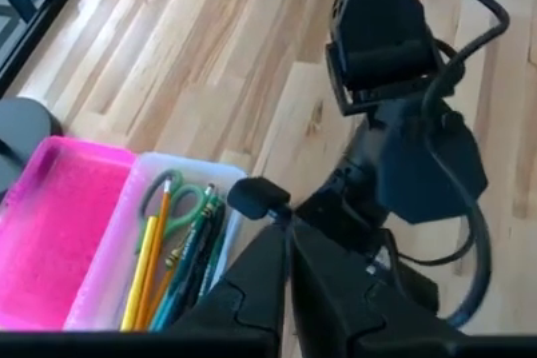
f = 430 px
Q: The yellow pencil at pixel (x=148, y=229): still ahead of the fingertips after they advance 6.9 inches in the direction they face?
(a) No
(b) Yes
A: b
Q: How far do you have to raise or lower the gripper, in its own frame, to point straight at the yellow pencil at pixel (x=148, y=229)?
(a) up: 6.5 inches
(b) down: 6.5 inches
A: b
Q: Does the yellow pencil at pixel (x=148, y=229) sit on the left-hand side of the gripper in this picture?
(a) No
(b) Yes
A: b
